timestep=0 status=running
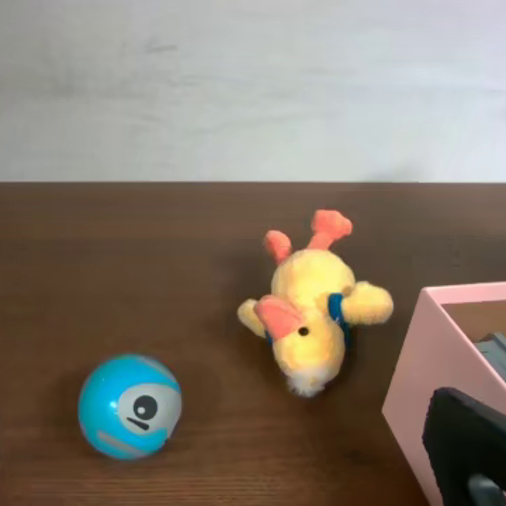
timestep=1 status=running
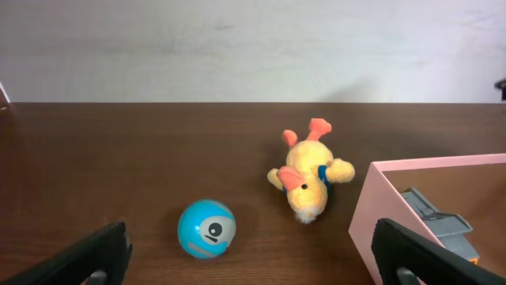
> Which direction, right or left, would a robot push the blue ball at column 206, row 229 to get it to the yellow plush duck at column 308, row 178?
right
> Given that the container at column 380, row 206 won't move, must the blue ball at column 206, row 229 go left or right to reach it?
right
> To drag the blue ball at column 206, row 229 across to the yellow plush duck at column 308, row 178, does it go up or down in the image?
up
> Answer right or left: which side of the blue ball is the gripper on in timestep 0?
right
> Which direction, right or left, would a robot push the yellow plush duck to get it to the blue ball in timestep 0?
left
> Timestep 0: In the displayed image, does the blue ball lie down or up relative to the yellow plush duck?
down
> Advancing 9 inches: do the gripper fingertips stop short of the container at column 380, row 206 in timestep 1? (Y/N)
N
